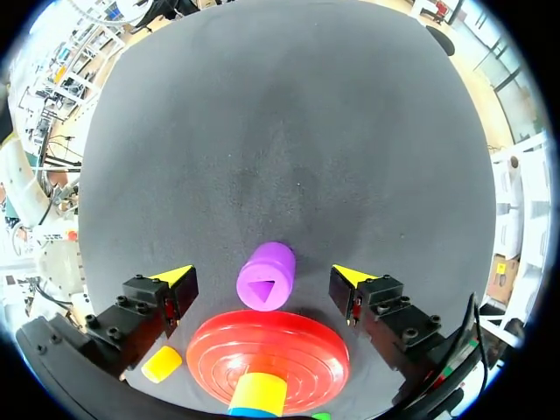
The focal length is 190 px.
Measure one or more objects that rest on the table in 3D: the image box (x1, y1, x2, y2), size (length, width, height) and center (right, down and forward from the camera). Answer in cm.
1. purple cylinder: [236, 242, 296, 312]; [3.5, 2.9, 5.0]; [-0.5, 4.1, 12.0] cm

